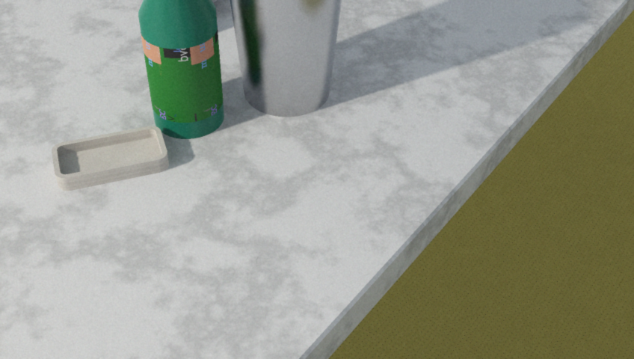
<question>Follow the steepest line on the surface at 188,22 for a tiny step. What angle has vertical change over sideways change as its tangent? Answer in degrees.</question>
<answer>63</answer>
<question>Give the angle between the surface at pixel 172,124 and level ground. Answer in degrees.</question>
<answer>89</answer>
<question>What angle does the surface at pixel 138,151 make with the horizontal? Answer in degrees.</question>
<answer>0</answer>
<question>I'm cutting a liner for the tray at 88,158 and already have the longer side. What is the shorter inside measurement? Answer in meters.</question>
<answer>0.031</answer>
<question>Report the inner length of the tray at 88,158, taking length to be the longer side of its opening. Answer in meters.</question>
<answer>0.068</answer>
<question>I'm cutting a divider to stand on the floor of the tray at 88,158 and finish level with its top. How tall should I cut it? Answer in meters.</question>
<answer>0.008</answer>
